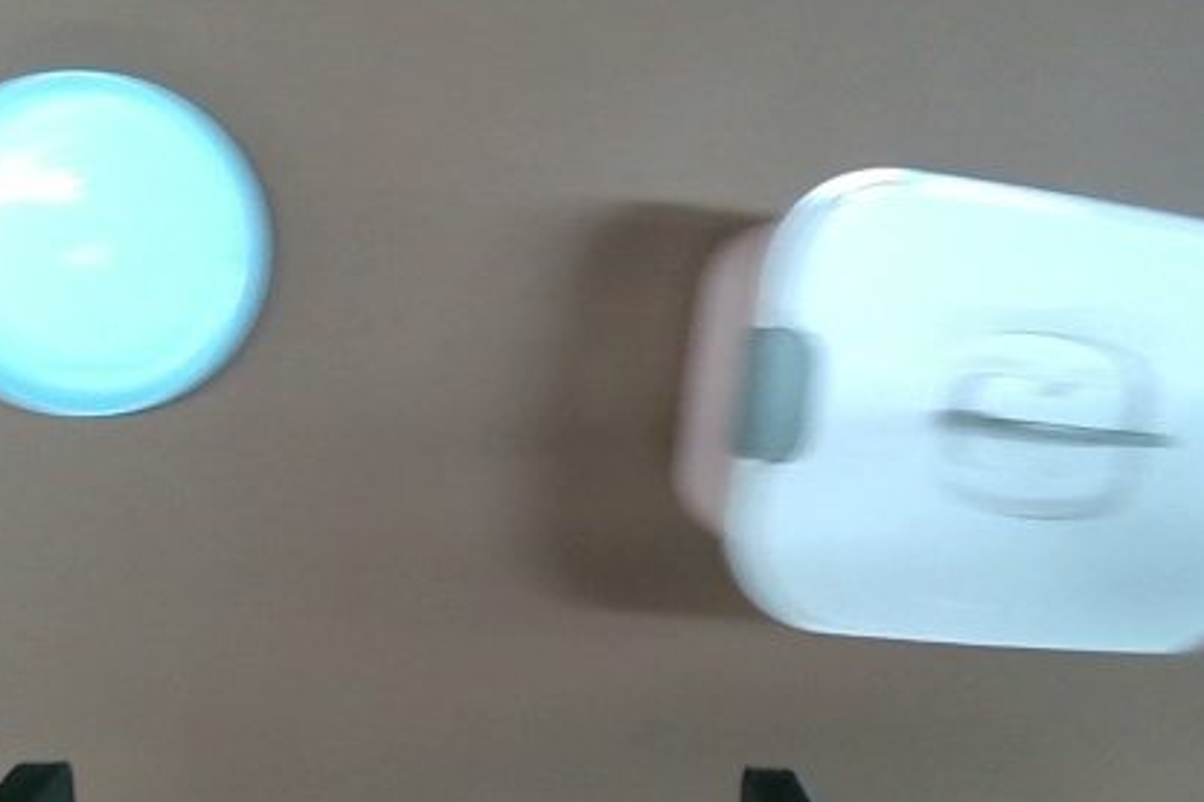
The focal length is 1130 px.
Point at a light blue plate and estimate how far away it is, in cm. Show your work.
Location: (82, 248)
Edge pixels: (79, 74), (79, 414)
Size in pixels = 414 - 74 = 340 px
True size ≈ 18.4 cm
Distance from the camera = focal length × true size / size in pixels = 1130 × 18.4 / 340 = 61.2 cm
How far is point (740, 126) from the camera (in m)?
0.699
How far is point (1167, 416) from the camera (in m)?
0.604
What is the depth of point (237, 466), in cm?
65.7
